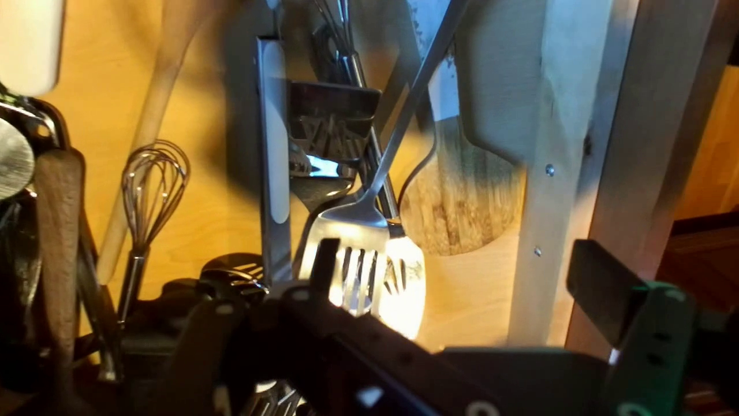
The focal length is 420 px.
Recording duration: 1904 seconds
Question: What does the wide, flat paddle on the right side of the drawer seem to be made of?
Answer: Wood

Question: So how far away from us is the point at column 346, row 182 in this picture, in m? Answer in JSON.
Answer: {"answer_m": 0.33}

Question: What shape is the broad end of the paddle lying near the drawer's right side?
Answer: The broad end of the paddle is rounded.

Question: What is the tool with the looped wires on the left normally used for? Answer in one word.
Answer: Whisking

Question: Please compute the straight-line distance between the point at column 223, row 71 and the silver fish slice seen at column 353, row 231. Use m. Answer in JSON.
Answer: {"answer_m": 0.15}

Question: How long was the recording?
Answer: The recording lasted 1904 seconds.

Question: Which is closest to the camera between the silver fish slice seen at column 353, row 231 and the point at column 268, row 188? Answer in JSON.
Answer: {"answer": "point at column 268, row 188"}

